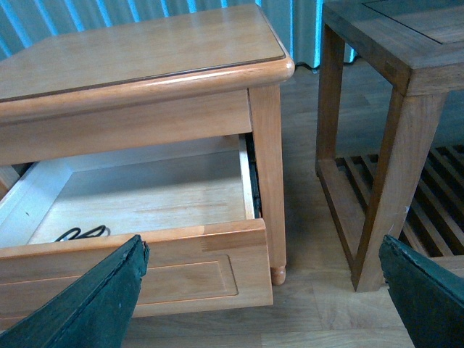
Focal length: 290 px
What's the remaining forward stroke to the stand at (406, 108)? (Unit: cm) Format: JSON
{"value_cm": 25.3}
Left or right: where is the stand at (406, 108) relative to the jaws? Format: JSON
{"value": "right"}
